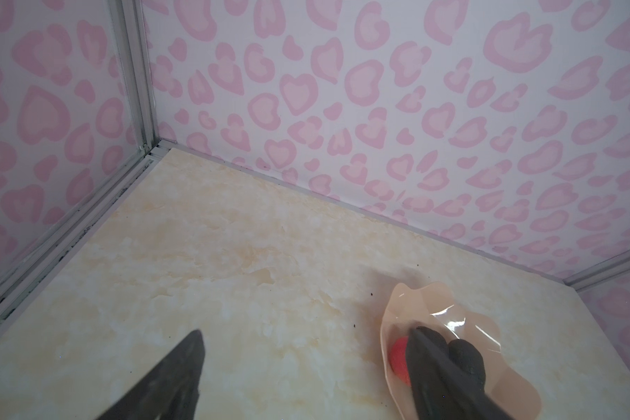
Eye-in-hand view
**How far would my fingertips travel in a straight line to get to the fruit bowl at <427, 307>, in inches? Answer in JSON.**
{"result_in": 16.0}

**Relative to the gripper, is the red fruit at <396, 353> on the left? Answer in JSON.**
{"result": false}

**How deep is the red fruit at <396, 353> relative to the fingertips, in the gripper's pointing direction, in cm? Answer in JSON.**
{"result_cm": 14.8}

